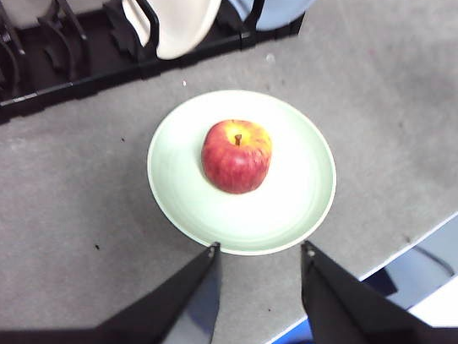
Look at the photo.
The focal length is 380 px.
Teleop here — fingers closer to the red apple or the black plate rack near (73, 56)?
the red apple
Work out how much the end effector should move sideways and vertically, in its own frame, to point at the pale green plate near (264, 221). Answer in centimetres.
right: 0.3cm / down: 10.9cm
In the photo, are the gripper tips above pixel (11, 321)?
yes
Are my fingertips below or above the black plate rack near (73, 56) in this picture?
below
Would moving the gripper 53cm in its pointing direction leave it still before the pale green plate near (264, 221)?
no
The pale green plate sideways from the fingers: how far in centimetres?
right: 0.3cm
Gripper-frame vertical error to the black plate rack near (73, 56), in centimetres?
up: 4.8cm
